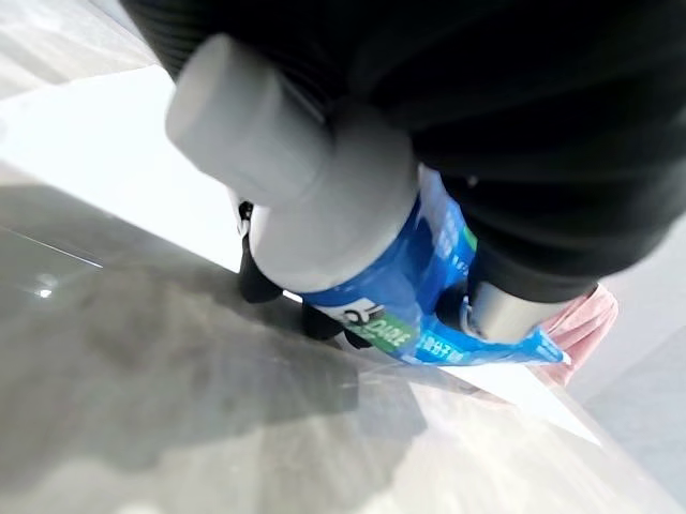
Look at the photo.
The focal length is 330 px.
### Give me the depth of the spot at pixel 345,196.
7.0 centimetres

### So which is further, the spot at pixel 567,153 or the spot at pixel 234,286?
the spot at pixel 234,286

### is the spot at pixel 178,46 closer than 4 centimetres to the camera
(Y/N)
N

### Now determine: the spot at pixel 117,413 or the spot at pixel 46,160, which is farther from the camera?
the spot at pixel 46,160

### Report the point-to-point distance between the spot at pixel 46,160 and the spot at pixel 178,46.
10.2 centimetres

### What depth would a depth sensor at the camera report for the spot at pixel 393,329?
11.9 centimetres

